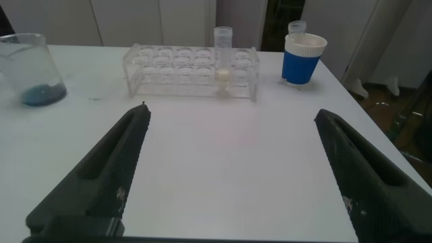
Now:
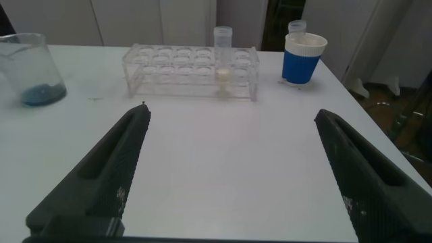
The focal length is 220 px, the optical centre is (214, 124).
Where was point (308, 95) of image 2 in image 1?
[307, 95]
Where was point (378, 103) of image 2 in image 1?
[377, 103]
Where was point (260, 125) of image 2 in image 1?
[260, 125]
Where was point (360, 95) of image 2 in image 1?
[359, 95]
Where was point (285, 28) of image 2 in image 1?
[284, 29]
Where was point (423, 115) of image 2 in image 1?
[422, 115]
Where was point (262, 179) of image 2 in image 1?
[263, 179]
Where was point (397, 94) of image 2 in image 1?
[397, 94]
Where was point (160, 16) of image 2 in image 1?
[159, 16]
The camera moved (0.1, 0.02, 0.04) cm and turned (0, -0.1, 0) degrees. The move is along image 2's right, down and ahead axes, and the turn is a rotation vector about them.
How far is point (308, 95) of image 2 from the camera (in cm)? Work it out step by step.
In image 1: (307, 95)
Lens distortion: small
Corrected for the turn = (307, 95) rotated by (0, 0.1, 0) degrees = (307, 95)
Shift in x = 307 - 308 = -1 px, too small to triangulate
Estimated depth ≈ 42.9 cm
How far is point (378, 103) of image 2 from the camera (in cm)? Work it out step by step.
In image 1: (377, 103)
Lens distortion: small
Corrected for the turn = (377, 103) rotated by (0, 0.1, 0) degrees = (378, 103)
Shift in x = 378 - 378 = 0 px, too small to triangulate
Estimated depth ≈ 160.0 cm
